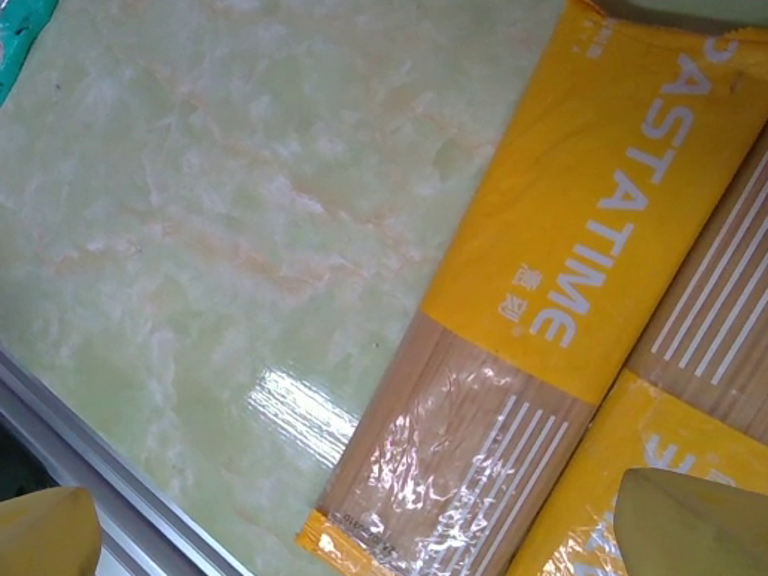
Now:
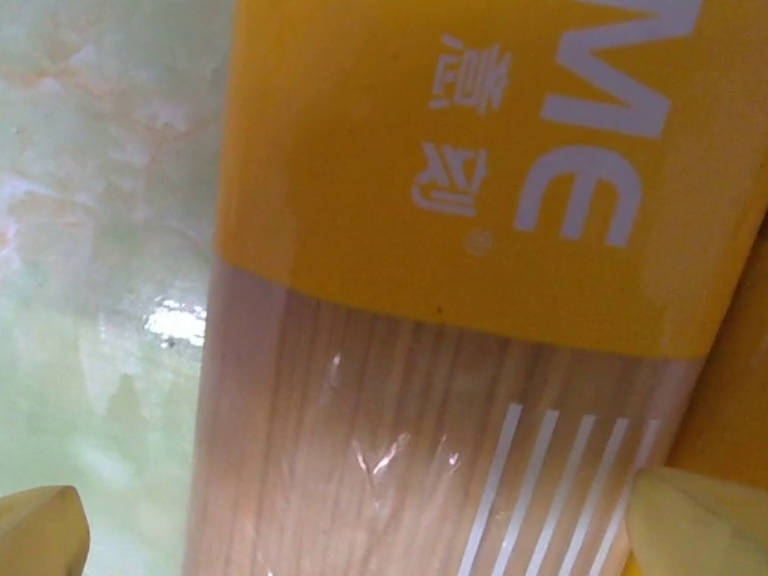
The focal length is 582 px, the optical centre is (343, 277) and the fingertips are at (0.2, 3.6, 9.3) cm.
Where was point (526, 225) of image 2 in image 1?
[533, 331]
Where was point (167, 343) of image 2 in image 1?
[375, 344]
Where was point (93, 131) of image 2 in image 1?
[380, 249]
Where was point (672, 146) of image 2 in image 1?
[588, 319]
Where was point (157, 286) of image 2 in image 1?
[381, 319]
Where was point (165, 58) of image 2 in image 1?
[421, 232]
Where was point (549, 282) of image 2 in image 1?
[537, 353]
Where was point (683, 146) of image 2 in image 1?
[592, 320]
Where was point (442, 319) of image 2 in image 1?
[497, 354]
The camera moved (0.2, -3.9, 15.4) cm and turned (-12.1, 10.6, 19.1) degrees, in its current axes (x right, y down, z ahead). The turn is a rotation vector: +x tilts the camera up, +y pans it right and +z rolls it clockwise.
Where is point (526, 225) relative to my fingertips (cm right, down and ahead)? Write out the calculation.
Same point in image 1: (533, 331)
Lens distortion: small
With the camera's turn undone = (533, 331) rotated by (12.1, -10.6, -19.1) degrees = (409, 164)
Shift in x = 409 - 526 = -117 px
Pixels from centre = 409 - 343 = 66 px
Depth = (focal length · move right - pixels from centre · move ahead) / shift = (582 · 0.2 - 66 · 15.4) / (-117) = (116.4 - 1016.4) / (-117) = -900 / (-117) = 7.7 cm
Right of the camera = (x - centre x) · depth / focal length = (526 - 343) · 7.7 / 582 = 2.4 cm
Down from the camera = (y - centre y) · depth / focal length = (225 - 277) · 7.7 / 582 = -0.7 cm
From the fingertips = (right, down, depth) - fingertips = (2.4, -0.7, 7.7) - (0.2, 3.6, 9.3) = (2.2, -4.3, -1.6) cm
Between the fingers? no
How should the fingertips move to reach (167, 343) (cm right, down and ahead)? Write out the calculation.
Same point in image 1: (375, 344)
Lens distortion: small
With the camera's turn undone = (375, 344) rotated by (12.1, -10.6, -19.1) degrees = (268, 226)
Shift in y = 226 - 343 = -117 px
Pixels from centre = 226 - 277 = -51 px
Depth = (focal length · move down - pixels from centre · move ahead) / shift = (582 · (-3.9) - (-51) · 15.4) / (-117) = (-2269.8 - (-785.4)) / (-117) = -1484.4 / (-117) = 12.7 cm
Right of the camera = (x - centre x) · depth / focal length = (167 - 343) · 12.7 / 582 = -3.8 cm
Down from the camera = (y - centre y) · depth / focal length = (343 - 277) · 12.7 / 582 = 1.4 cm
From the fingertips = (right, down, depth) - fingertips = (-3.8, 1.4, 12.7) - (0.2, 3.6, 9.3) = (-4.0, -2.2, 3.4) cm
Between the fingers? no
